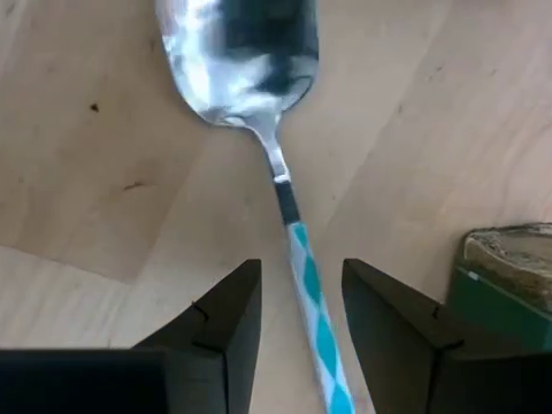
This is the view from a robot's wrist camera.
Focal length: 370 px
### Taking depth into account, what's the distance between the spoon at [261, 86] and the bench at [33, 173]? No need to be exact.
0.06 metres.

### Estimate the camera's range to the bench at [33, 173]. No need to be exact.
0.09 metres.

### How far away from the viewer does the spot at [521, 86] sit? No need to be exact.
0.12 metres.

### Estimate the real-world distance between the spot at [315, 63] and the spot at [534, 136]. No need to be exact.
0.09 metres.

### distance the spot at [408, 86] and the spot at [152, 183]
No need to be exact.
0.08 metres.

